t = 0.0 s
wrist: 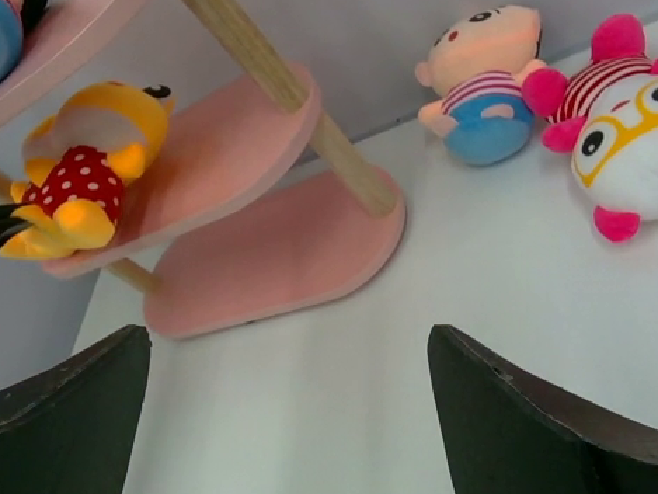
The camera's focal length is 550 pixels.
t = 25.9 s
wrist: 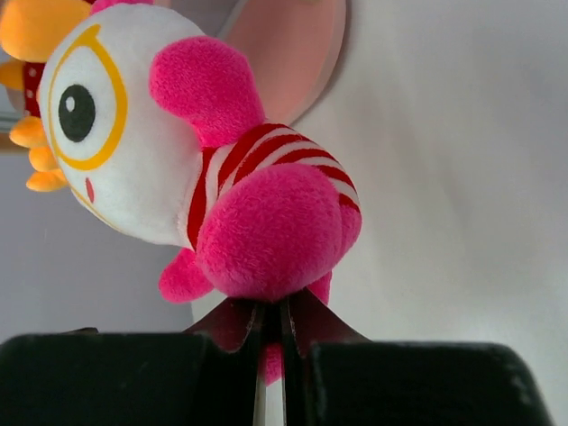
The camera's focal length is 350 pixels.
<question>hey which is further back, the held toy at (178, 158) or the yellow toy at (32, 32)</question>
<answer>the yellow toy</answer>
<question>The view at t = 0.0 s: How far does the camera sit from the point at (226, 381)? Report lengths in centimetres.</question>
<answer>approx. 62.0 cm</answer>
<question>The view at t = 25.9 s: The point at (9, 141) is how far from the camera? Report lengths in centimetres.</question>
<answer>approx. 46.7 cm</answer>
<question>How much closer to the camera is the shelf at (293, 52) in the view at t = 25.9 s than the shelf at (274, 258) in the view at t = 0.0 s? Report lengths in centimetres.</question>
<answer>27.5 cm</answer>
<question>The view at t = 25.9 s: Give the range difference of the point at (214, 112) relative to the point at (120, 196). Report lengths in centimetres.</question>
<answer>approx. -2.1 cm</answer>
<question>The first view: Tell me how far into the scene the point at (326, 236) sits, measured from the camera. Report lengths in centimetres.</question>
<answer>approx. 61.8 cm</answer>
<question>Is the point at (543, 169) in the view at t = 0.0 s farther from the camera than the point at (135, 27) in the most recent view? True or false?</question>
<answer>true</answer>
